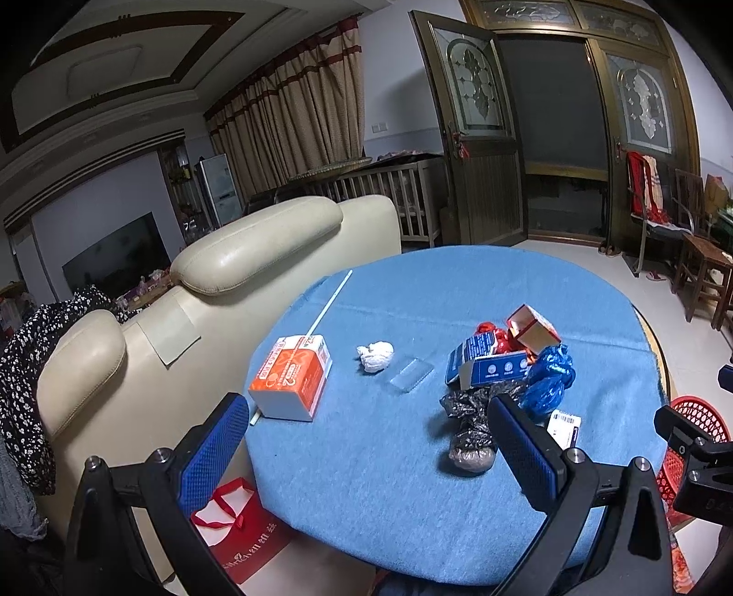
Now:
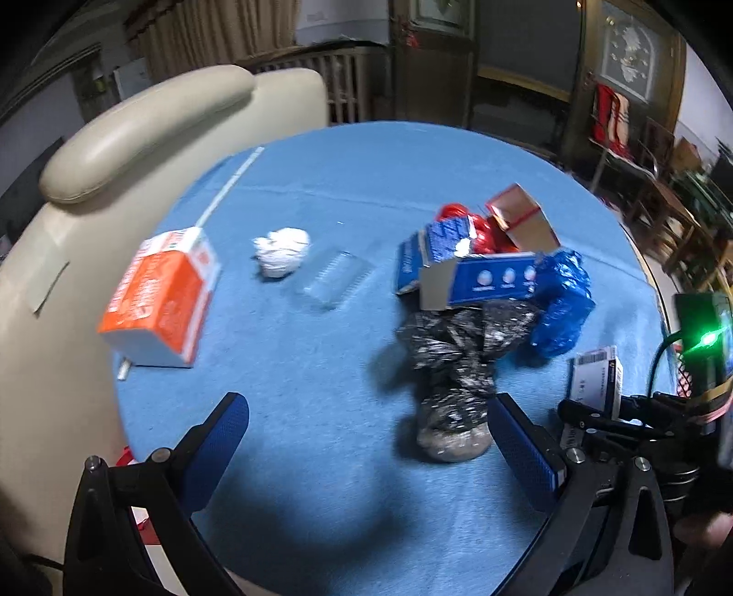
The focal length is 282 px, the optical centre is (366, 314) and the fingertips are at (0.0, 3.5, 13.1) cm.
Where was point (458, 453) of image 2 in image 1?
[471, 463]
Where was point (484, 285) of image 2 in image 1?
[492, 373]
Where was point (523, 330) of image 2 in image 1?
[513, 397]
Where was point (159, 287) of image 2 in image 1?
[299, 369]
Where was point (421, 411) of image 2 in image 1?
[452, 443]
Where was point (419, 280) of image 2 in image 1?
[458, 374]
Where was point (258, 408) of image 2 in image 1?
[356, 444]
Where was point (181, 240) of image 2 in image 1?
[311, 342]
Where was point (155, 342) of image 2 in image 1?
[294, 401]
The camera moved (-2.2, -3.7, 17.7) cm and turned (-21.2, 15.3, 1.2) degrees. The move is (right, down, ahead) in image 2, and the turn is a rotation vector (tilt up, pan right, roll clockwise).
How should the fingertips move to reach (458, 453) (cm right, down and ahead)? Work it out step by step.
Match in image 1: (471, 463)
Lens distortion: too large to triangulate
Depth: about 16.5 cm
Right of the camera: about 6.2 cm
Down from the camera: about 9.3 cm
From the fingertips = (right, down, depth) - fingertips = (6.2, 9.3, 16.5) - (0.0, 3.5, 13.1) = (6.2, 5.8, 3.4) cm
Between the fingers? no
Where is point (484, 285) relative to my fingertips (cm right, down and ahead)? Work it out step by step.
Match in image 1: (492, 373)
Lens distortion: too large to triangulate
Depth: about 19.9 cm
Right of the camera: about 8.9 cm
Down from the camera: about -2.2 cm
From the fingertips = (right, down, depth) - fingertips = (8.9, -2.2, 19.9) - (0.0, 3.5, 13.1) = (8.9, -5.7, 6.8) cm
Between the fingers? no
